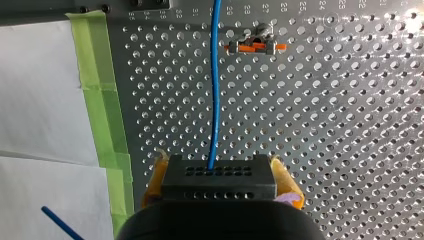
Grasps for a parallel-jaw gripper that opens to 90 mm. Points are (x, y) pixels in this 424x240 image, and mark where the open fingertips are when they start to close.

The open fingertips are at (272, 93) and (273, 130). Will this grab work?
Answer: No

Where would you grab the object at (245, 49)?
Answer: [[256, 64], [258, 21]]

